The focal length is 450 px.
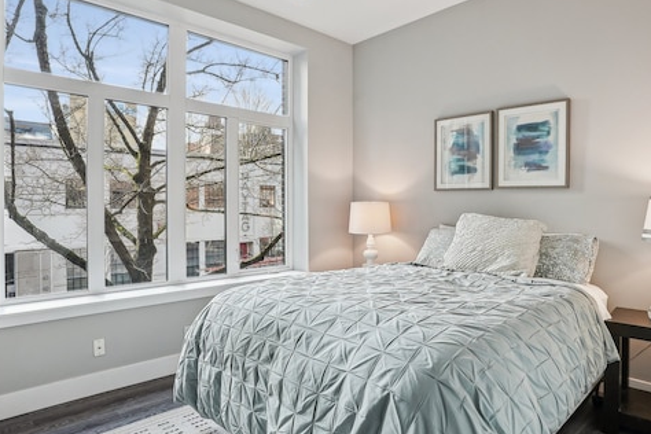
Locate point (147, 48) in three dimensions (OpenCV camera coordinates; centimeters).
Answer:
(-133, -126, 337)

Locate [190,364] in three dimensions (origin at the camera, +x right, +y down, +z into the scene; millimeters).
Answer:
(-684, 748, 2289)

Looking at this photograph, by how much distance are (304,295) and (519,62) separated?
2456mm

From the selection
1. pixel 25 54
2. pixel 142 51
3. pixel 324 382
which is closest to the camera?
pixel 324 382

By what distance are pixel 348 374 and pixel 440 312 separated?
51 cm

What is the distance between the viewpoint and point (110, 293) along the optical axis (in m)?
3.16

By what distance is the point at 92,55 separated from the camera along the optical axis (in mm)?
3115

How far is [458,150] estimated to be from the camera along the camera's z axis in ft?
12.0

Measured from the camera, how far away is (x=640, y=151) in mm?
2704

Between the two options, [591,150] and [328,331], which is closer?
[328,331]

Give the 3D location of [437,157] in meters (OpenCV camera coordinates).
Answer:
(0.96, -0.51, 3.81)

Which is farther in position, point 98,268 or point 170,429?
point 98,268

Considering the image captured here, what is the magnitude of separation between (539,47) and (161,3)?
8.93 feet

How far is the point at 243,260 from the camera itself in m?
3.97

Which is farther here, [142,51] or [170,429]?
[142,51]

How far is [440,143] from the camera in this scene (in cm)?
378

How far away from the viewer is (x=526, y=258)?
8.99 ft

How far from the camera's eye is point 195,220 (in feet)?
11.9

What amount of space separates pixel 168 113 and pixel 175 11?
2.45 feet

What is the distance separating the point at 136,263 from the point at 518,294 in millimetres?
2605

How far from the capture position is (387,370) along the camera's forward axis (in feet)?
4.69

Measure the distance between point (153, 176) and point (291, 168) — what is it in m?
1.34

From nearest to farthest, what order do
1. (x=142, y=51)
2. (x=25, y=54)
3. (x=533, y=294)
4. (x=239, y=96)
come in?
(x=533, y=294) < (x=25, y=54) < (x=142, y=51) < (x=239, y=96)
